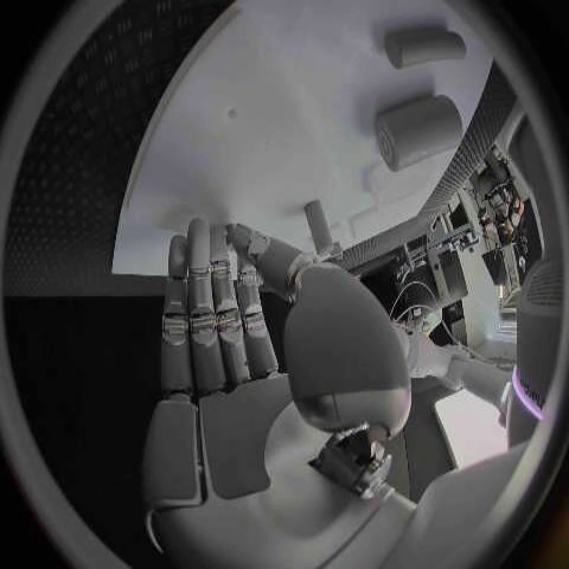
> What's the camera depth reading for the small upright peg at pixel <318, 224>?
Depth: 12.9 cm.
> closer one? the spot at pixel <350, 209> / the spot at pixel <200, 208>
The spot at pixel <200, 208> is the nearer one.
> Seen from the camera, which is farther off, the spot at pixel <326, 158> or the spot at pixel <283, 235>?
The spot at pixel <283, 235> is the farther one.
> Tell me which of the spot at pixel <191, 186> and the spot at pixel <210, 210> is more distant from the lens.
The spot at pixel <210, 210>.
> Estimate how far from the lens the spot at pixel <259, 115> is.
Its depth is about 6.0 cm.
> Kindly provide the distance between the spot at pixel <259, 115> and the spot at pixel <191, 186>.
Somewhere around 5.1 cm.
> Find the real distance, not the image one, between the spot at pixel <283, 235> and the small upright peg at pixel <318, 224>.
5.7 cm
